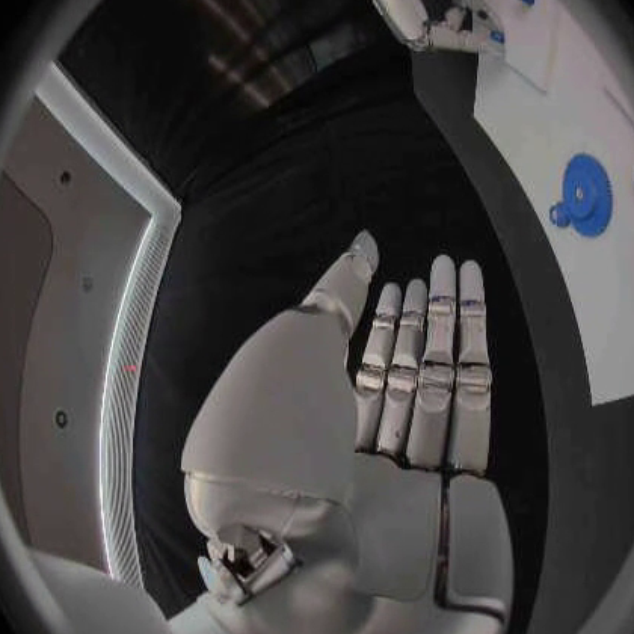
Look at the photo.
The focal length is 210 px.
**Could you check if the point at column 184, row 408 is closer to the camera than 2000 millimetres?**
Yes

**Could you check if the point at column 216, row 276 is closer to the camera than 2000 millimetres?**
Yes

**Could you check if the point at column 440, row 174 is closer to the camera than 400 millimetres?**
No

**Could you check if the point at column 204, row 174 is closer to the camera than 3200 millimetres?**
Yes

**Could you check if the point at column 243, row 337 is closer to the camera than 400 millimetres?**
No

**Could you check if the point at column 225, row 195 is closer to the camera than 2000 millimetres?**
Yes

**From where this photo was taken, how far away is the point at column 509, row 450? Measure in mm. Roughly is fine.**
Approx. 330 millimetres

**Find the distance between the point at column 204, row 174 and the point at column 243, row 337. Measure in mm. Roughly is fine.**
Approx. 1200 millimetres

